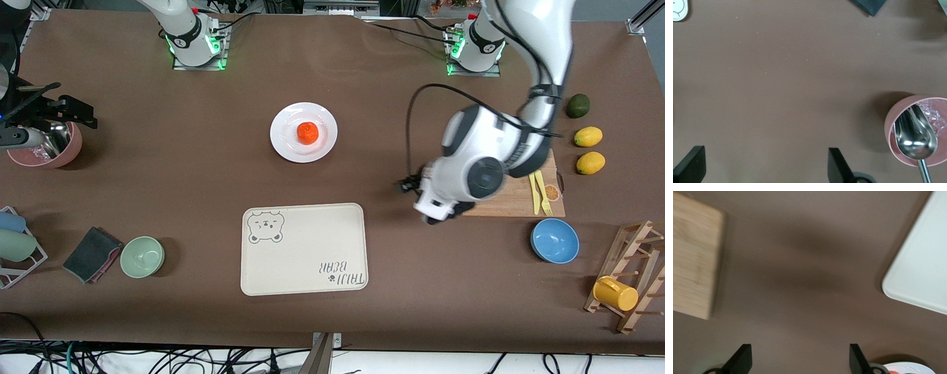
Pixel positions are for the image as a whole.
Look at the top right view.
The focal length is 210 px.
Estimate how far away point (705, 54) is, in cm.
56.6
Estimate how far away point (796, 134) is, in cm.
63.0
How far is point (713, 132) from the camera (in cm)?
63.3
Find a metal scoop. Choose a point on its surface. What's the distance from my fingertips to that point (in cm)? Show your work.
Where the fingertips would meet: pixel (768, 152), depth ≈ 16.4 cm
Metal scoop: pixel (916, 141), depth ≈ 53.8 cm
Ahead = object depth - fingertip depth = 53.8 - 16.4 = 37.4 cm
Right of the fingertips ≈ 35.8 cm
Down from the fingertips ≈ 11.0 cm
Distance = sqrt(ahead^2 + right^2 + down^2) = sqrt(37.4^2 + 35.8^2 + 11.0^2) = 52.9 cm
